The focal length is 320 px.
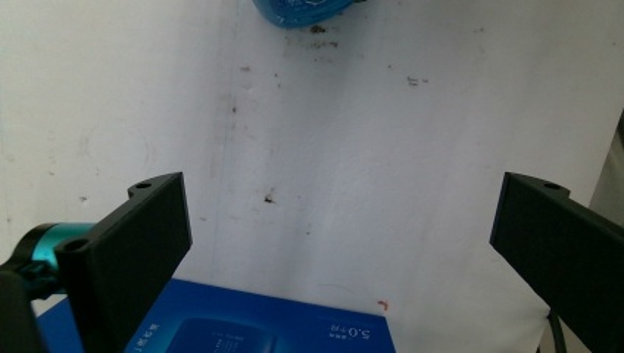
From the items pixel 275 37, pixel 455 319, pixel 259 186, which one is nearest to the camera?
pixel 275 37

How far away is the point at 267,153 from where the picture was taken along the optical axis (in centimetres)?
25.4

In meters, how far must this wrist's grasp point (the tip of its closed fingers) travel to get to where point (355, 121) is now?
0.145

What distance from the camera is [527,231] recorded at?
8.8 centimetres

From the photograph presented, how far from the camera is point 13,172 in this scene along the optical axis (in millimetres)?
261

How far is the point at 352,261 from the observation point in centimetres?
27.1

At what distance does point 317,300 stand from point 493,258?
154 millimetres

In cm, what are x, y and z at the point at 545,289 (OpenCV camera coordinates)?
(6.0, 2.9, 8.2)

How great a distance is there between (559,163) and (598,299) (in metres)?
0.230

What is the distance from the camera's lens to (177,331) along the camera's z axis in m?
0.215

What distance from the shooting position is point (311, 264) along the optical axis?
272 millimetres

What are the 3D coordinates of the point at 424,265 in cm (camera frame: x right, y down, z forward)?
(9.5, 7.5, 27.0)

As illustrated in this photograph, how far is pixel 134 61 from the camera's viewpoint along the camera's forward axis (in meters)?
0.241

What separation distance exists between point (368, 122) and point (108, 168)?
8.38 inches

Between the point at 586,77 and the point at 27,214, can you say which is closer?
the point at 586,77

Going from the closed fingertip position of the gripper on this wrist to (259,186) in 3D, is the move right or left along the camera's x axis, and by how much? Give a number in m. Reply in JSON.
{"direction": "left", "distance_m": 0.052}

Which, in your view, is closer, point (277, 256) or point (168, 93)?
point (168, 93)

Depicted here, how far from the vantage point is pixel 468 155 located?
25.1 cm

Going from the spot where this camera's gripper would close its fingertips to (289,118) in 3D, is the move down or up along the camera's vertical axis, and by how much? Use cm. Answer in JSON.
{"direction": "up", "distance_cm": 5.3}

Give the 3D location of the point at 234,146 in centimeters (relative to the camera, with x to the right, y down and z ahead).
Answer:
(-6.1, -2.4, 25.3)

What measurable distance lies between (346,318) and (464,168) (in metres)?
0.156

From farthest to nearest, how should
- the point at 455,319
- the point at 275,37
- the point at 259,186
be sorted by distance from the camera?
the point at 455,319 → the point at 259,186 → the point at 275,37

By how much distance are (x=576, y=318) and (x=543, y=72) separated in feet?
0.748

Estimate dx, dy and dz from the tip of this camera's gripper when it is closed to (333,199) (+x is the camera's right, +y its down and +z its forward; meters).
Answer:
(0.008, 0.011, 0.147)

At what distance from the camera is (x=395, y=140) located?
25.0cm

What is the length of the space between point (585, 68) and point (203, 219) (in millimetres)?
317

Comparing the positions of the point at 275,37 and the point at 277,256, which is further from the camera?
the point at 277,256
